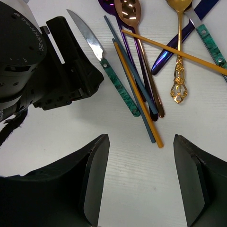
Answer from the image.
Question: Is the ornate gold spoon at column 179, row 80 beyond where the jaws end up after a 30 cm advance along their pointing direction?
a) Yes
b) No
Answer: b

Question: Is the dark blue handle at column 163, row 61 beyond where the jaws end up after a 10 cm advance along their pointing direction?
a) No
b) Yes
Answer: b

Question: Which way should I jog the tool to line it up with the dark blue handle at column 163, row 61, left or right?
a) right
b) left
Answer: a

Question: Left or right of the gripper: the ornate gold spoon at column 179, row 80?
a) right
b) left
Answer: a

